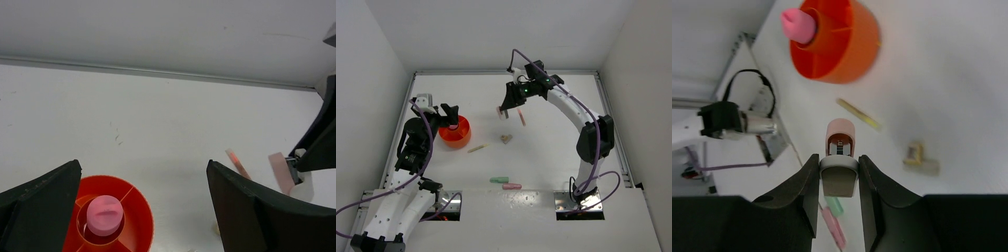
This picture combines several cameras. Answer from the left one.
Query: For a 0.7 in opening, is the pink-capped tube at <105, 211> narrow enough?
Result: No.
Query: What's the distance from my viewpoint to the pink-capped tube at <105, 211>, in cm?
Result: I'd say 25.8 cm.
